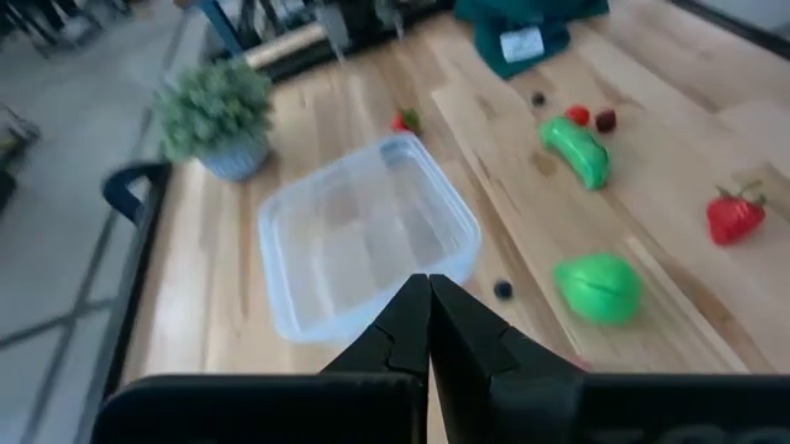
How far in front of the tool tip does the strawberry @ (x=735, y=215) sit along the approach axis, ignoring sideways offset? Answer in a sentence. To be level with the strawberry @ (x=735, y=215), the gripper must still advance 17.1 centimetres.
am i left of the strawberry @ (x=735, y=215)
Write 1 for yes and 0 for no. 1
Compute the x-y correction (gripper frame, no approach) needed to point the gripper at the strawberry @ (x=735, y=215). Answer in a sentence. The gripper should go 22.8 centimetres to the right and 3.3 centimetres down.
